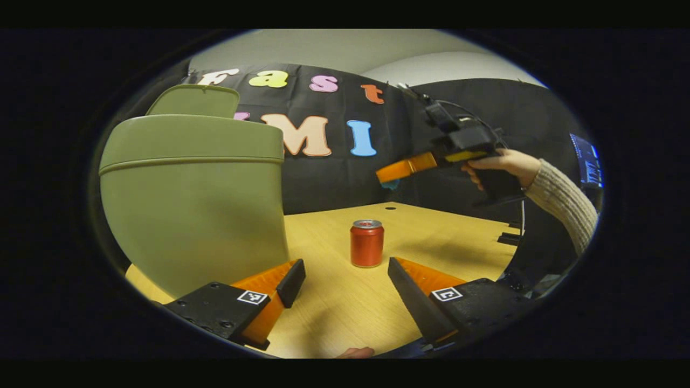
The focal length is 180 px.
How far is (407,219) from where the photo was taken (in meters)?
0.674

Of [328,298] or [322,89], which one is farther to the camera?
[322,89]

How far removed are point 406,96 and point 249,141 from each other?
1410mm

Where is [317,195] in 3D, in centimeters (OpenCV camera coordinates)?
(-13.7, -0.9, 84.9)

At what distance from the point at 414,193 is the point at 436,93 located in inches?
33.67

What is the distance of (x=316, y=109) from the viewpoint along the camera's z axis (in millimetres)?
790

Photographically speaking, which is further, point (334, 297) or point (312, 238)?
point (312, 238)

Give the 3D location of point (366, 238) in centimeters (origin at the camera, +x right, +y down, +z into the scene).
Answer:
(3.7, 8.1, 27.7)

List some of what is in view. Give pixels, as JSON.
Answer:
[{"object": "knitted beige sleeve", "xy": [560, 199]}, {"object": "bin wall", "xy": [194, 205]}]

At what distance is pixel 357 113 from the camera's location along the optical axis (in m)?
0.906

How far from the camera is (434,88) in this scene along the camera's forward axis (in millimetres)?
854

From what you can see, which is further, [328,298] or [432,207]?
[432,207]

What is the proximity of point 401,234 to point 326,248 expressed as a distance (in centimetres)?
24.2

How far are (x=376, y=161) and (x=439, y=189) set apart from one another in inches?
16.40

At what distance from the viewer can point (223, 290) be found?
6.5 cm

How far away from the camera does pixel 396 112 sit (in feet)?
3.446

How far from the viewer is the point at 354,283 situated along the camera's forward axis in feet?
0.813

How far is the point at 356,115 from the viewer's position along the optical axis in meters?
0.901
